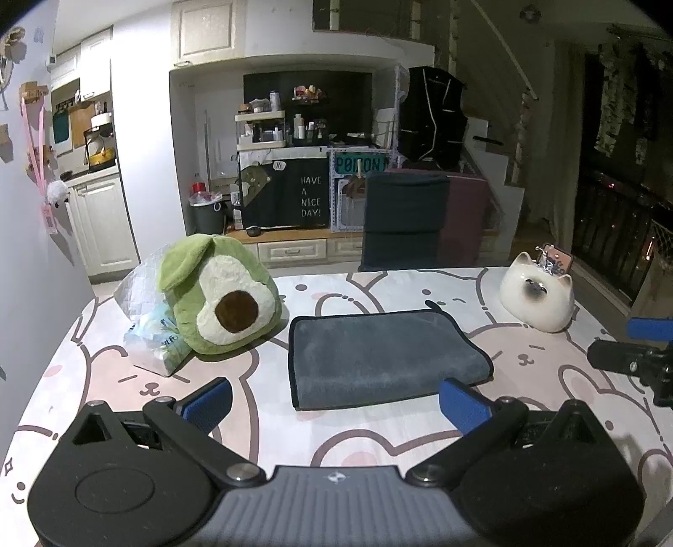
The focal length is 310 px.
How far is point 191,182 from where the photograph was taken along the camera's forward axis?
2.00 m

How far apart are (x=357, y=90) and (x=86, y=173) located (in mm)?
2148

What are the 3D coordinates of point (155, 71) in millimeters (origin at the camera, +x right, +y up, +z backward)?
(-1117, 1465, -1294)

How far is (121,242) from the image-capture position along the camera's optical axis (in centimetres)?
194.7

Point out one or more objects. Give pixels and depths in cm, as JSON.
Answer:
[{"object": "white cat-shaped ceramic", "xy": [536, 297], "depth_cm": 52.1}, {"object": "dark chair", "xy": [402, 223], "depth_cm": 129.6}, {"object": "plastic bag", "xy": [149, 324], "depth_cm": 41.6}, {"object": "dark grey towel", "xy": [381, 358], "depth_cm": 46.9}, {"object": "green avocado plush", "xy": [221, 297], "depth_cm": 45.1}]

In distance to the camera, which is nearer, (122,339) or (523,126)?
(122,339)

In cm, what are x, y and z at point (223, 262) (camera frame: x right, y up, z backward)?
(-17.2, 6.9, -46.1)

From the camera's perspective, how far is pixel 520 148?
6.286ft

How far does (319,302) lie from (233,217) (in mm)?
1905

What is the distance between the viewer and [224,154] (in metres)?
2.15

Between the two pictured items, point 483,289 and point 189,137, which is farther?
point 189,137

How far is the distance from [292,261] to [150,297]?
6.119 feet

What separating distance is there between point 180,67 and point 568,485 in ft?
7.24

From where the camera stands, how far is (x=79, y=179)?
158.0cm

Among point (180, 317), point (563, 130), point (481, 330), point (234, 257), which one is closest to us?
point (180, 317)

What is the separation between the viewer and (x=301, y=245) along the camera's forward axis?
2.20m

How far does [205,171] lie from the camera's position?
213.9 centimetres

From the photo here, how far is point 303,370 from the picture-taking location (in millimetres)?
435
